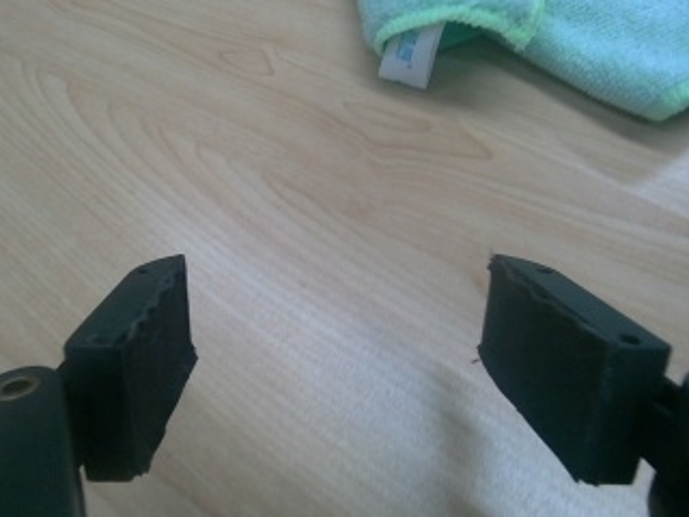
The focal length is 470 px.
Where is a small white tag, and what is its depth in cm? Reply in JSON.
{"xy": [410, 54], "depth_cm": 17.9}
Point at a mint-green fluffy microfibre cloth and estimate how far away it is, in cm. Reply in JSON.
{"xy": [657, 54], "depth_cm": 16.0}
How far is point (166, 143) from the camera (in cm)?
19.3
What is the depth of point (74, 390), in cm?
6.8
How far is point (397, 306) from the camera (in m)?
0.146
